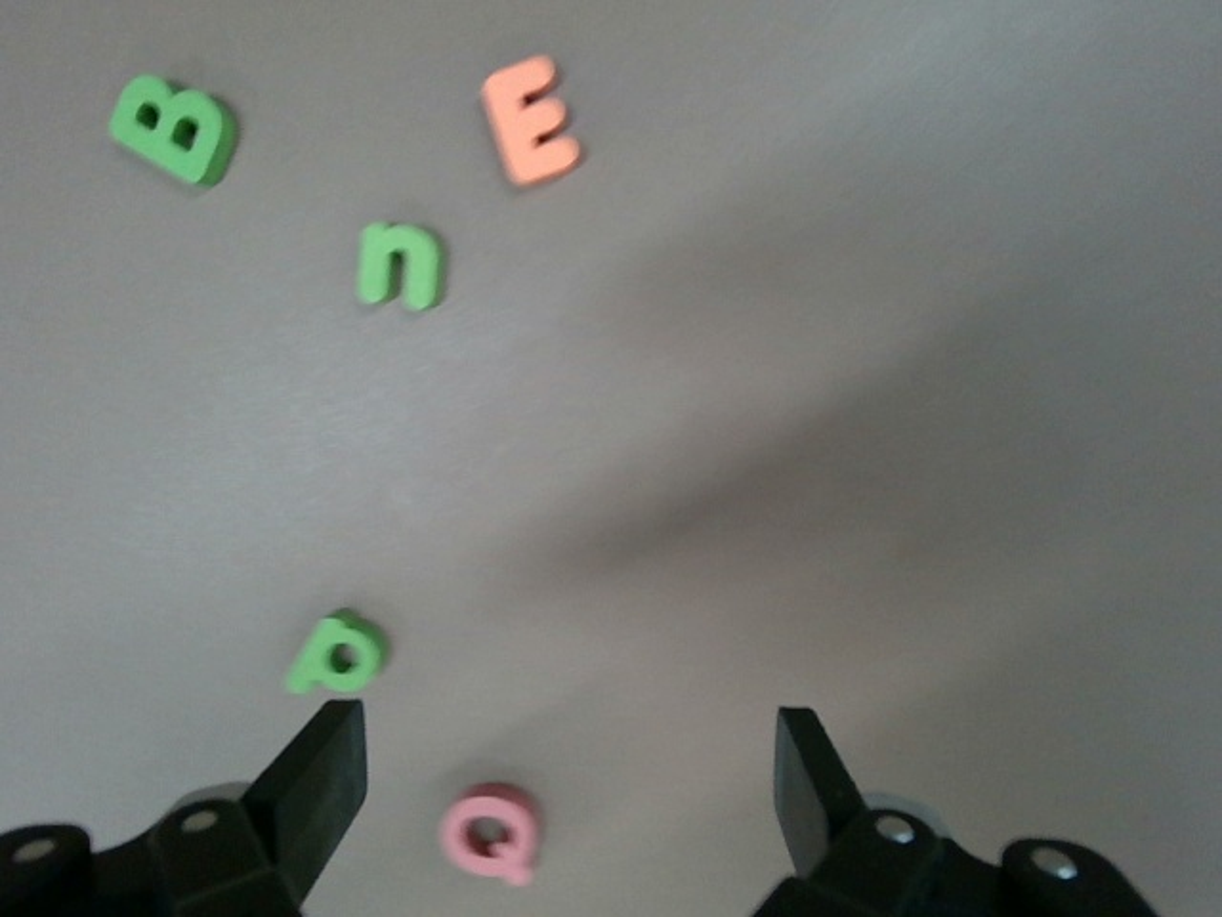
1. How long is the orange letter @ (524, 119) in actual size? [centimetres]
3.3cm
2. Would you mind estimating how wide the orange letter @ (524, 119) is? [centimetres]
2.3cm
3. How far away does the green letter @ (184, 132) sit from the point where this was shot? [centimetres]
22.4cm
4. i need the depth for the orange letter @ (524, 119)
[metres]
0.217m
